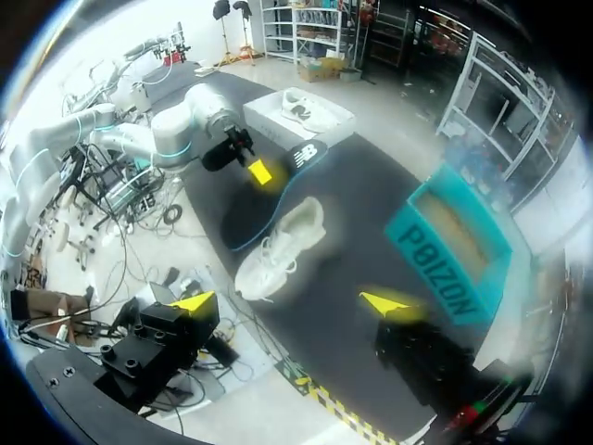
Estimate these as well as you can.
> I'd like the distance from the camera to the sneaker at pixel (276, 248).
Around 407 mm.
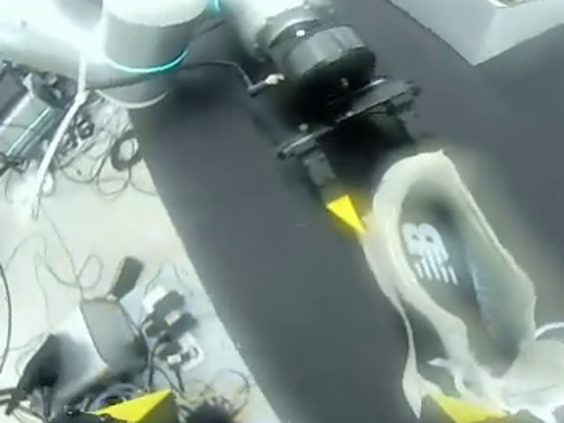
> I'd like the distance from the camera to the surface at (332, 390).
Around 267 mm.
